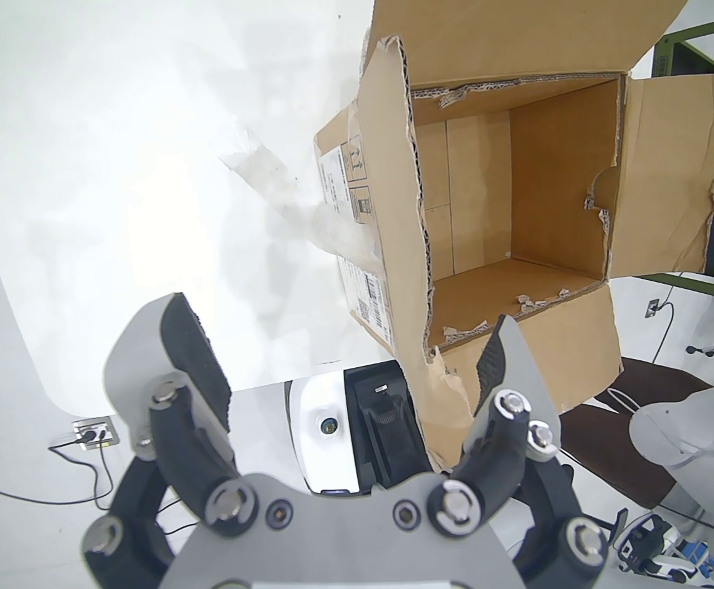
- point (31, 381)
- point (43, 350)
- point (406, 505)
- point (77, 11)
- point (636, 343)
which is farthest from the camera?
point (636, 343)

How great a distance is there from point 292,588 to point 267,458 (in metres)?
1.315

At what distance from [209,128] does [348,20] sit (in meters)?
0.202

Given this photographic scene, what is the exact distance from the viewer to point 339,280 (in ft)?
1.392

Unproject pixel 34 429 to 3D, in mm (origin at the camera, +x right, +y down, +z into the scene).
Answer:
(-1041, 433, 836)

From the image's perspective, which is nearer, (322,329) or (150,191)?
(150,191)

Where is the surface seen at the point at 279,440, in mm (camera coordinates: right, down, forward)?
(-312, 584, 1159)

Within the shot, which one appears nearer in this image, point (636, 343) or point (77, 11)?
point (77, 11)

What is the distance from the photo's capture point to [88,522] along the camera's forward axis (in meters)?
0.957

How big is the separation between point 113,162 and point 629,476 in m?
1.211

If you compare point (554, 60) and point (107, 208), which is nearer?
point (554, 60)

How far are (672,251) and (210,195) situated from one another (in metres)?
0.596

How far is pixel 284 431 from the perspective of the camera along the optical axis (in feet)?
3.802

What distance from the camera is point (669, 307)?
194.1 centimetres

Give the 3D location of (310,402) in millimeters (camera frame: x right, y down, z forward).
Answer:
(-128, 297, 807)

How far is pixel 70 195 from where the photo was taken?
28.9 cm

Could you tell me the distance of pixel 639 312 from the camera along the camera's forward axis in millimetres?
1833

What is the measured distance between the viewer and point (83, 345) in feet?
1.081

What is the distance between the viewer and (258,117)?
333 millimetres

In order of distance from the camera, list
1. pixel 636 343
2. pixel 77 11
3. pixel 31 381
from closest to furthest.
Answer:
pixel 77 11, pixel 31 381, pixel 636 343

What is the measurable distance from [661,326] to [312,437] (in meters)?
2.494

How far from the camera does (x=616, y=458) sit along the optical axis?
76.6 cm

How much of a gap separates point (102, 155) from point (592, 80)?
517 millimetres
